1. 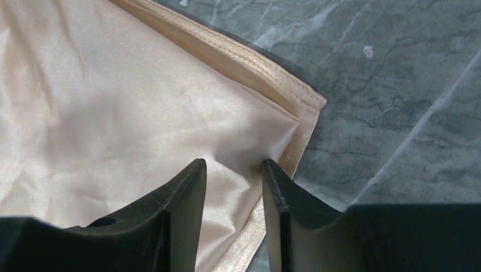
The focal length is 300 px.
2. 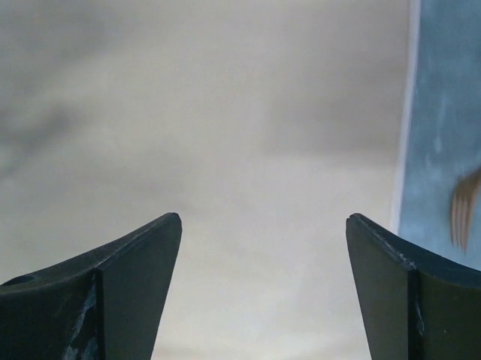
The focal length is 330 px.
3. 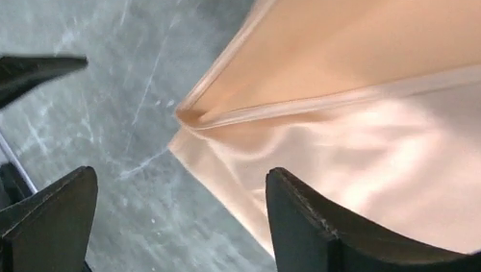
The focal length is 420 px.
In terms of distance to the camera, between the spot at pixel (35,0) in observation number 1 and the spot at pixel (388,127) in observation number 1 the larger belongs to the spot at pixel (35,0) in observation number 1.
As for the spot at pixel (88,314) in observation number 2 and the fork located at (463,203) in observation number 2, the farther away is the fork located at (463,203) in observation number 2.
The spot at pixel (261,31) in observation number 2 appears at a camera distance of 10.0 inches.
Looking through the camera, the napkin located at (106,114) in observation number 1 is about 7.8 inches away.
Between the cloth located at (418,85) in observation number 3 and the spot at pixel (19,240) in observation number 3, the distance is 7.5 inches.
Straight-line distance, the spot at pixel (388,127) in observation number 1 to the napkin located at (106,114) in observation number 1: 6.6 inches.
